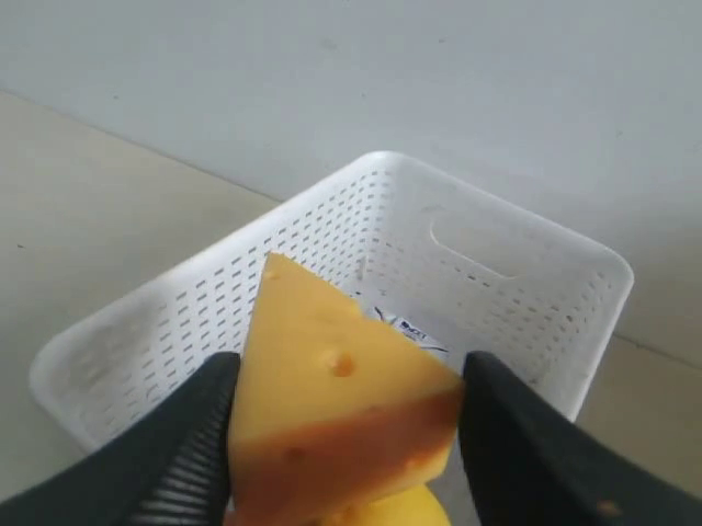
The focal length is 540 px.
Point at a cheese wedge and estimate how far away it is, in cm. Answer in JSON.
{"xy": [344, 411], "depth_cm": 9.8}
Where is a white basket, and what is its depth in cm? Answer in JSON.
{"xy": [520, 284], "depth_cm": 28.8}
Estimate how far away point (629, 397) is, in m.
0.312
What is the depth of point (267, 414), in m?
0.096
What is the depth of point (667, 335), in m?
0.333
